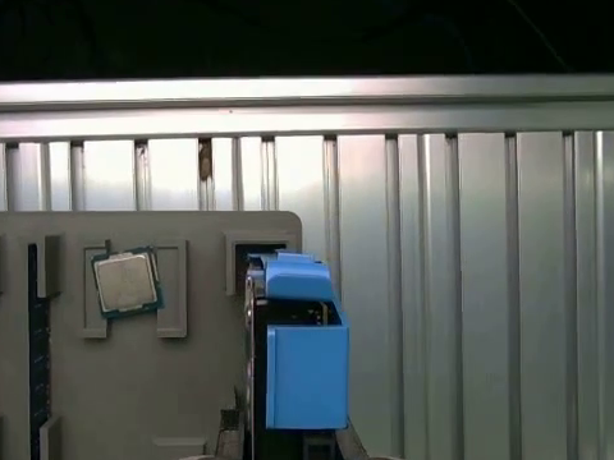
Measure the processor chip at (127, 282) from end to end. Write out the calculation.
True size ~ 3.6 cm
Edges: (121, 253), (133, 312)
Apparent size = sqrt((133 - 121)**2 + (312 - 253)**2) = 60 px
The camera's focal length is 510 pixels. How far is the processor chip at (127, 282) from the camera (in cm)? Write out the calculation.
Distance = focal length * true size / apparent size = 510 * 3.6 / 60 = 30.6 cm
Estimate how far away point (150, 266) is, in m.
0.300
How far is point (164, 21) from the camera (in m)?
1.094
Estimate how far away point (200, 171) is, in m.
0.321
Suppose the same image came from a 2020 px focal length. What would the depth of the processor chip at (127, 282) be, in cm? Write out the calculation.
Distance = focal length * true size / apparent size = 2020 * 3.6 / 60 = 121.2 cm
